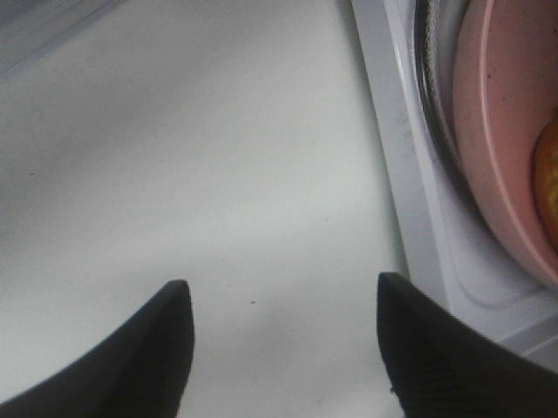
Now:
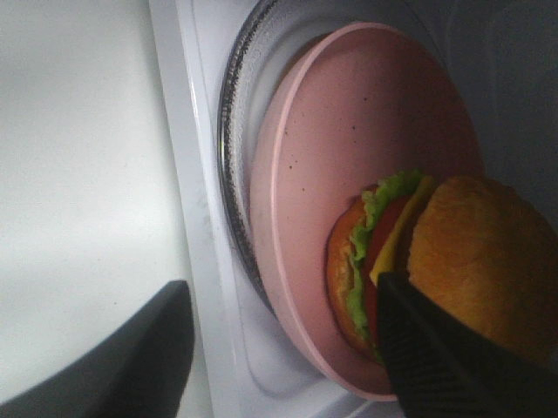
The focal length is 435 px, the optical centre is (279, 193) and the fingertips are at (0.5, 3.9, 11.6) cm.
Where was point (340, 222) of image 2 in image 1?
[547, 131]
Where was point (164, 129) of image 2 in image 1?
[357, 60]
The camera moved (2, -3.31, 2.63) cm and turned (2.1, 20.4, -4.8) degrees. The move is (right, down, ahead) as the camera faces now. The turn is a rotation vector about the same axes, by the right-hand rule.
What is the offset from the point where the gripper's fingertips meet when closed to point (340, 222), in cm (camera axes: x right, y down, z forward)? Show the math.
Same point in image 1: (547, 131)
Lens distortion: small
Corrected for the turn = (547, 131) rotated by (-2.1, -20.4, 4.8) degrees = (368, 168)
Parallax in y = 168 - 222 = -54 px
Pixels from centre = 168 - 193 = -25 px
Depth = (focal length * move down - pixels from centre * move ahead) / parallax = (435 * (-3.31) - (-25) * 2.63) / (-54) = (-1439.85 - (-65.75)) / (-54) = -1374.1 / (-54) = 25.4 cm
Right of the camera = (x - centre x) * depth / focal length = (340 - 279) * 25.4 / 435 = 3.6 cm
Down from the camera = (y - centre y) * depth / focal length = (222 - 193) * 25.4 / 435 = 1.7 cm
From the fingertips = (right, down, depth) - fingertips = (3.6, 1.7, 25.4) - (0.5, 3.9, 11.6) = (3.1, -2.2, 13.8) cm
Would the fingertips close on that exact spot? no
